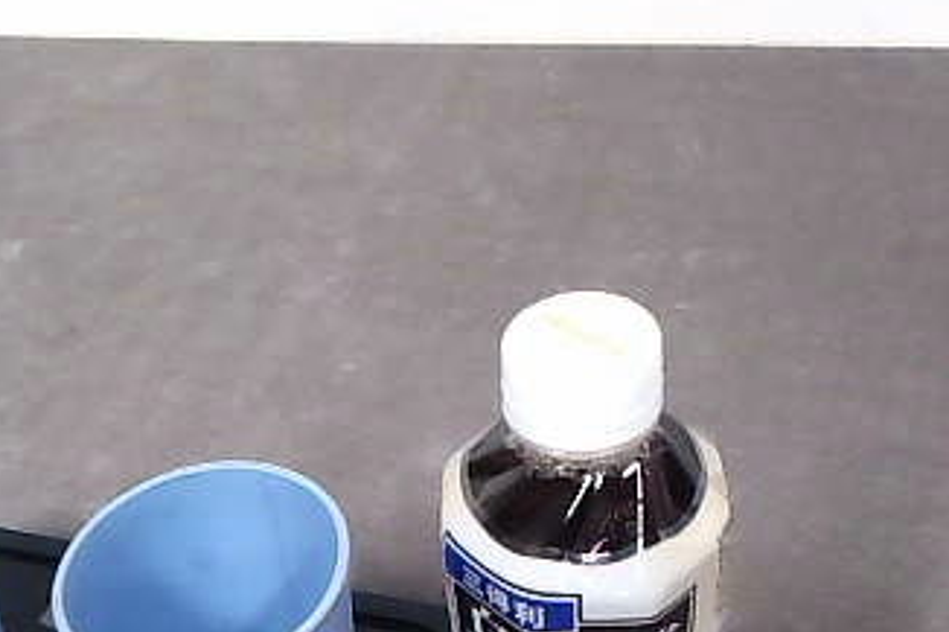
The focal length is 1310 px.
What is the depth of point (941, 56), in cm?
68.8
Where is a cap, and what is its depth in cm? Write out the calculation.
Location: (583, 356)
Endpoints: (502, 372), (662, 372)
Size in pixels = 662 − 502 = 160 px
Actual size ≈ 3.0 cm
Depth = focal length × actual size / size in pixels = 1310 × 3.0 / 160 = 24.6 cm
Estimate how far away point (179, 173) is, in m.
0.715
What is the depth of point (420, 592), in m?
0.485
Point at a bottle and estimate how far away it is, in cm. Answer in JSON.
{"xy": [583, 511], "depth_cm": 25.9}
